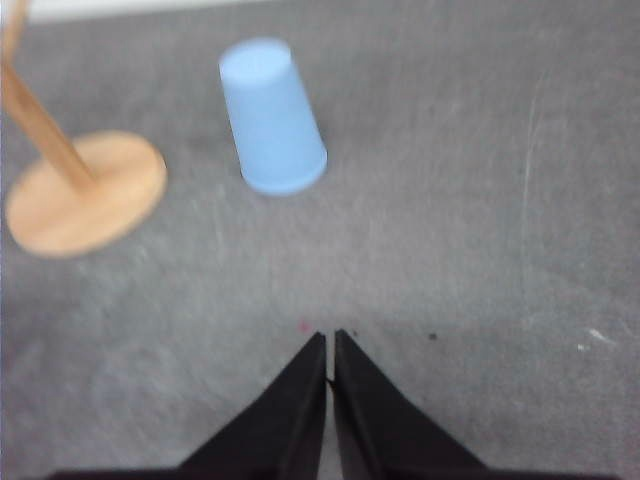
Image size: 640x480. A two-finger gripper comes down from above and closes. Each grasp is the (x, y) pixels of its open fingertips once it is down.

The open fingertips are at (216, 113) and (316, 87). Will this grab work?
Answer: Yes

